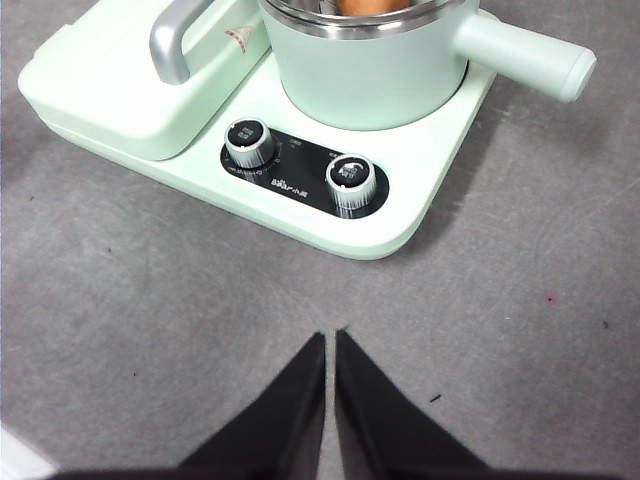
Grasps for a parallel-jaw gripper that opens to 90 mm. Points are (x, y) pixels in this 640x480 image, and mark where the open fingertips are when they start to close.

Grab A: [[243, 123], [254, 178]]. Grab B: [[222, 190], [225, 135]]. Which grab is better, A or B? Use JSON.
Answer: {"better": "A", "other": "slips"}

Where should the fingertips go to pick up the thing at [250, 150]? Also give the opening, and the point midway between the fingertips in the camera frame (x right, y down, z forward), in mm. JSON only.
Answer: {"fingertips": [[246, 112], [249, 190]], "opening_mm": 76, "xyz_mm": [-60, -67, 339]}

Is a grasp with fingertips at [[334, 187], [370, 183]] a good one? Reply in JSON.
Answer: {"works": false, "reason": "too_narrow"}

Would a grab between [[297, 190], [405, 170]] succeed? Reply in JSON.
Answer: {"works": true}

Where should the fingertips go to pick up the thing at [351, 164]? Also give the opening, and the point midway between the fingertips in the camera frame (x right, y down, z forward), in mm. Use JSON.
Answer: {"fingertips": [[314, 189], [390, 181]], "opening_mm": 54, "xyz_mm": [17, -37, 313]}

